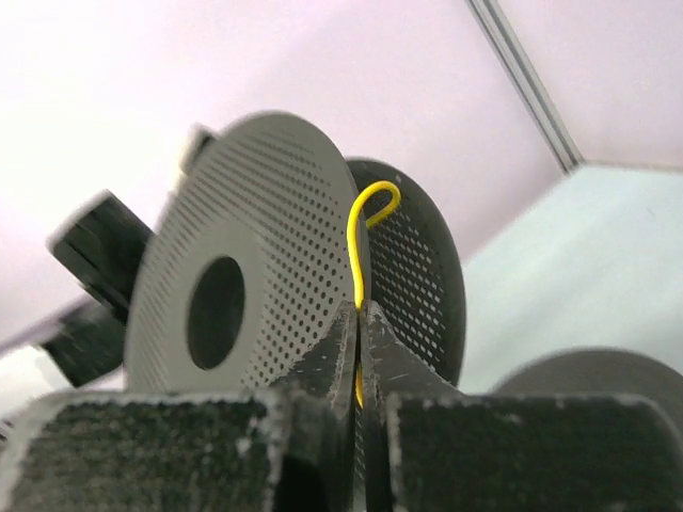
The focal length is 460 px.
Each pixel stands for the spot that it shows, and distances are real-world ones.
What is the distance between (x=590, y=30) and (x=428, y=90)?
0.252 metres

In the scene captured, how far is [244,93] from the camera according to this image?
0.707m

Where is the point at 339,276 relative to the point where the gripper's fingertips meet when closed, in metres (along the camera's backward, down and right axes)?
(-0.008, -0.011, -0.006)

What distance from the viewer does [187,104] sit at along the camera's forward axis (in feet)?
2.280

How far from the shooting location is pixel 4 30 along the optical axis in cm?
62.7

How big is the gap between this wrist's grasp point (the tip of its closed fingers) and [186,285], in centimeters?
12.8

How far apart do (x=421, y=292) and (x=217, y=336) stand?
106 mm

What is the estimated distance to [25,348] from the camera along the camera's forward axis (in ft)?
1.330

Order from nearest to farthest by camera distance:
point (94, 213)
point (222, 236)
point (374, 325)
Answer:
point (374, 325), point (222, 236), point (94, 213)

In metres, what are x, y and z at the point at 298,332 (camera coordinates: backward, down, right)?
(-0.171, 0.028, -0.016)

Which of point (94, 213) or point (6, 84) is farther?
point (6, 84)

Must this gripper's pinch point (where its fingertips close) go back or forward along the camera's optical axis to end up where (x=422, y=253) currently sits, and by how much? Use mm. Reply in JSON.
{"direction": "forward", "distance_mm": 41}

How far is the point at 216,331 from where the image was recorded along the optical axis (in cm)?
23.0

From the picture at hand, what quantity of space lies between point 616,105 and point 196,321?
681 mm

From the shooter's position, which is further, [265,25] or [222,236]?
[265,25]

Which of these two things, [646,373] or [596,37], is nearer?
[646,373]

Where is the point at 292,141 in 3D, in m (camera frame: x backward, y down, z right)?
(-0.195, -0.048, -0.020)

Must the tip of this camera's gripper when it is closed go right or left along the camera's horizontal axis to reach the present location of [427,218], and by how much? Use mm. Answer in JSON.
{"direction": "right", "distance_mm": 31}

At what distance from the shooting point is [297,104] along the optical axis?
0.726 m

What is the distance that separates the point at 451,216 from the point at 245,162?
65.9cm

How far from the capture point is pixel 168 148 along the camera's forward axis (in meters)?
0.706

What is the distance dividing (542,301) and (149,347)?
485mm

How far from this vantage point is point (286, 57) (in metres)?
0.706

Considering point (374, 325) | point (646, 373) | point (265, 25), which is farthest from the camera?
point (265, 25)

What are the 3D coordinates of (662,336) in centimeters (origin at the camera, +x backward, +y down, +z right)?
(-42.8, 7.8, 31.1)

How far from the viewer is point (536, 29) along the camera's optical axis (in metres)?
0.690

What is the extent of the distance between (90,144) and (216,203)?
557mm
